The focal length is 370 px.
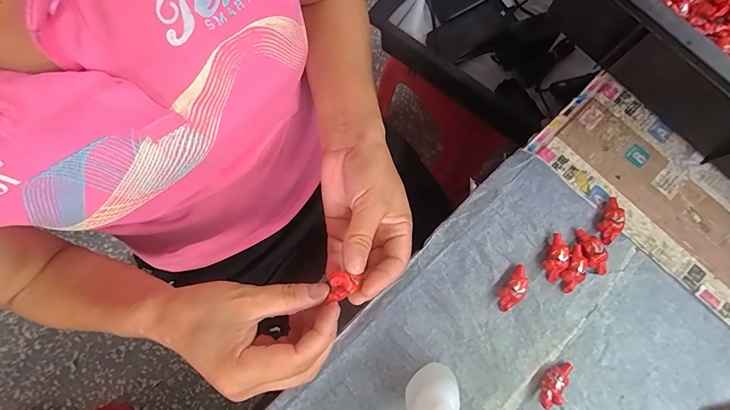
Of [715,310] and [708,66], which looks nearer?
[708,66]

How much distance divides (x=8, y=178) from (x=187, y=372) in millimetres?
944

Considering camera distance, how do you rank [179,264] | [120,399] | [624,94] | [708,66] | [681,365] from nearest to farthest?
[708,66]
[681,365]
[624,94]
[179,264]
[120,399]

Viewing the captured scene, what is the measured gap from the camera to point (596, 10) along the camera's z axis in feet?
1.01

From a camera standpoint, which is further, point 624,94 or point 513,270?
point 624,94

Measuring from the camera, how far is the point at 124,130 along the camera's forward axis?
22.8cm

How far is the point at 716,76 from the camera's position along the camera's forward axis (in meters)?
0.28

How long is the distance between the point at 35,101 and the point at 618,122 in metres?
0.45

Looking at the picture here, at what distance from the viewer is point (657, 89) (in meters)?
0.37

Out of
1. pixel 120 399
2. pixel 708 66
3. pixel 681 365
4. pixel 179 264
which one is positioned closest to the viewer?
pixel 708 66

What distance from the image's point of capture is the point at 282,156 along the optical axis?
38.0 centimetres

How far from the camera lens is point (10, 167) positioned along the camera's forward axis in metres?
0.20

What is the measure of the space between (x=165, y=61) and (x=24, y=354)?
1.21 meters

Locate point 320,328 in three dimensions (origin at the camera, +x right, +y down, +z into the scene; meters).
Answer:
(-0.029, 0.081, 0.245)

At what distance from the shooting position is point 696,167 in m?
0.35

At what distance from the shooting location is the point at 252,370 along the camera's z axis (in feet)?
0.76

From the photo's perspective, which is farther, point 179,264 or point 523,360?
point 179,264

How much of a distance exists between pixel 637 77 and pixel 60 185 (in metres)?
0.50

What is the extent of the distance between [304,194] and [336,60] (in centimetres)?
15.0

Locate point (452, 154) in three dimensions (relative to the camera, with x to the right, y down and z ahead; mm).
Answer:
(172, -99, 731)

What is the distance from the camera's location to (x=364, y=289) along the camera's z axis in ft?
0.90

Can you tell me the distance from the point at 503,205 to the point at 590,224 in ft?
0.26

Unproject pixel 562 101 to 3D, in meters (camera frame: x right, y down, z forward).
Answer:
(0.329, -0.173, 0.620)
